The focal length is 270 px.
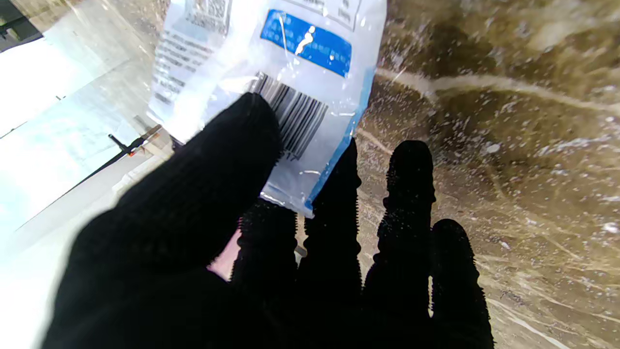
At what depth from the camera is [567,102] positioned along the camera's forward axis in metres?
0.078

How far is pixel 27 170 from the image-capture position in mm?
1903

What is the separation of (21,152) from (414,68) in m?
2.949

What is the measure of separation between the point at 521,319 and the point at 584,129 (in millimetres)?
172

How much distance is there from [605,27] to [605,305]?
0.141 m

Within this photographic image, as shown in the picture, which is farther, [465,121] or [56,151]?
[56,151]

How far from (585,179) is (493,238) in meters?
0.061

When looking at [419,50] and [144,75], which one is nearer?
[419,50]

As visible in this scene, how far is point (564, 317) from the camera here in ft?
0.514

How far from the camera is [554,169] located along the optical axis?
9.6cm

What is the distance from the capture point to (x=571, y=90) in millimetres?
76

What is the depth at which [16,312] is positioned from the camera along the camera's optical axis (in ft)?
2.169

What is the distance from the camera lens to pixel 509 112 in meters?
0.091

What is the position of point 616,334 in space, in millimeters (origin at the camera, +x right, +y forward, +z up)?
(165, 139, -85)

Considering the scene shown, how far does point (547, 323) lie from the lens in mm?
173

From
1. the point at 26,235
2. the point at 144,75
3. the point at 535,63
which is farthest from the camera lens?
the point at 26,235

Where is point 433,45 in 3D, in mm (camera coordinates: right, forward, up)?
(41, 91, 46)

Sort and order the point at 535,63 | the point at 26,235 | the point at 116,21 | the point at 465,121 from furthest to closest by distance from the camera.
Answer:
1. the point at 26,235
2. the point at 116,21
3. the point at 465,121
4. the point at 535,63

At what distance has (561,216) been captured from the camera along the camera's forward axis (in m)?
0.109

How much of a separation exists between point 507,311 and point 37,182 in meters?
2.646

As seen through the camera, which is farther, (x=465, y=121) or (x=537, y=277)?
(x=537, y=277)

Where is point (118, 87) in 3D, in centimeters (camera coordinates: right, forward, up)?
(-33.6, 45.3, 15.7)
